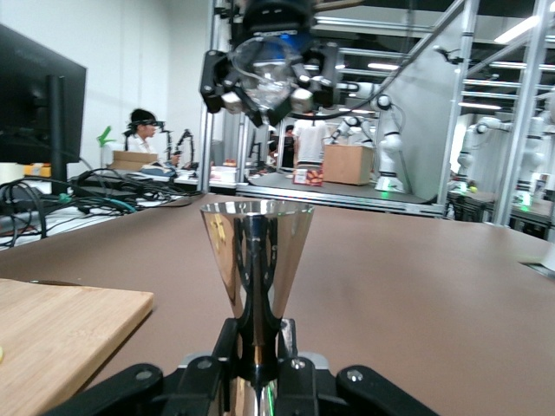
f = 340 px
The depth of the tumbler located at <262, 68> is 14.8 inches.
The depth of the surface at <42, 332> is 10.8 inches.
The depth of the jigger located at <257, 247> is 4.5 inches.
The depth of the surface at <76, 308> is 12.5 inches.
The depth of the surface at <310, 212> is 5.0 inches.
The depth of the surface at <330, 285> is 19.5 inches.
